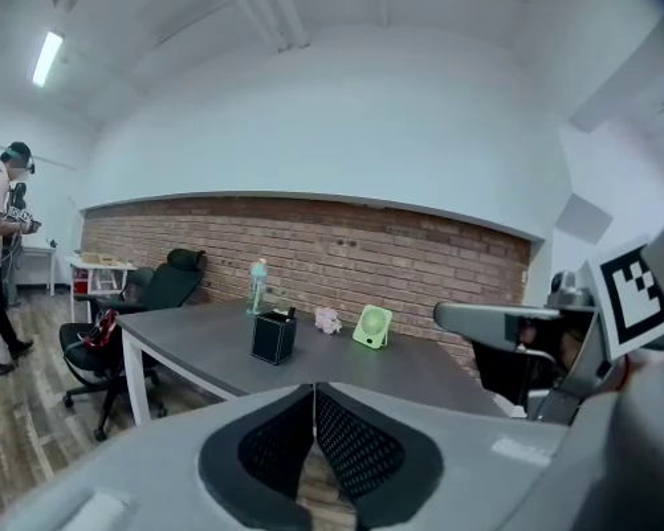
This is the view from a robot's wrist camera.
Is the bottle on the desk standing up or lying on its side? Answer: The bottle is standing upright.
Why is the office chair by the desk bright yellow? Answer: It isn't yellow; it's black.
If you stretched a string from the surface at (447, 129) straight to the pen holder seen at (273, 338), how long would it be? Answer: 1361 mm
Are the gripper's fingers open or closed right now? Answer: Closed, with the tips together.
